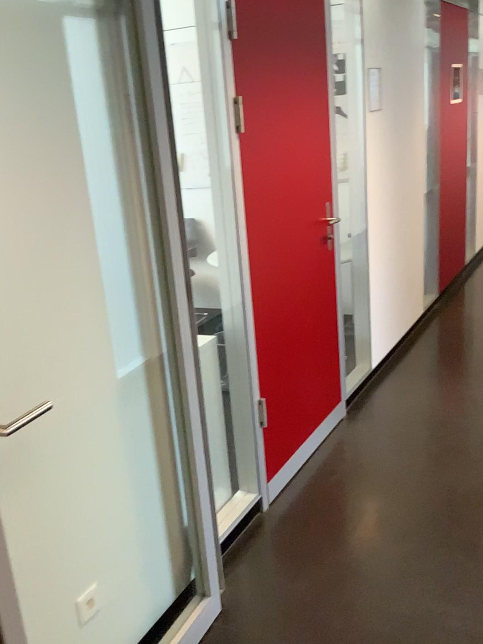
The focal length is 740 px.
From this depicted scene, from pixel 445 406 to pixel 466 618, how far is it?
1.71 meters

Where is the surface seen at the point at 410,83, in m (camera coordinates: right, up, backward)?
(1.08, 1.52, -4.78)

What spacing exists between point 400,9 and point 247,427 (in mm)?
2923

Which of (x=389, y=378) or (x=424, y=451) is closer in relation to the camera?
(x=424, y=451)

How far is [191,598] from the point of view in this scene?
7.75 feet

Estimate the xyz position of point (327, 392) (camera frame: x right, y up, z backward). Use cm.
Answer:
(43, -36, -372)

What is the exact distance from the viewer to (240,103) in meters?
2.71

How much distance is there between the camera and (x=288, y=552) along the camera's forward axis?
2713 mm

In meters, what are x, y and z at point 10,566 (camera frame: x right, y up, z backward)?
(-0.55, -0.58, -1.73)

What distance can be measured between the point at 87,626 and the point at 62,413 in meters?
0.61

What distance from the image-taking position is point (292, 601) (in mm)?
2431

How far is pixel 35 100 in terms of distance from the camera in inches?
68.6

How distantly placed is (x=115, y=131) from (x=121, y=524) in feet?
3.63

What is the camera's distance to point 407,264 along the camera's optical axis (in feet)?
16.5

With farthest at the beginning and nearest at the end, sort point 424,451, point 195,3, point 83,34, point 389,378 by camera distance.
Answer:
point 389,378 → point 424,451 → point 195,3 → point 83,34

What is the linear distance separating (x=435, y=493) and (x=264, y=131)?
63.7 inches

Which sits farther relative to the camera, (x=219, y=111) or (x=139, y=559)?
(x=219, y=111)

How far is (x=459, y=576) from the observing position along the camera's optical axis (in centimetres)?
249

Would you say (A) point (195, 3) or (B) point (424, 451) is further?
(B) point (424, 451)

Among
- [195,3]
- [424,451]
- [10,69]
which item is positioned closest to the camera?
[10,69]

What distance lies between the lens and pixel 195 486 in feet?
7.51

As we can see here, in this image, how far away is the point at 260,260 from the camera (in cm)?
295

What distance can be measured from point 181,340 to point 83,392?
0.36 metres
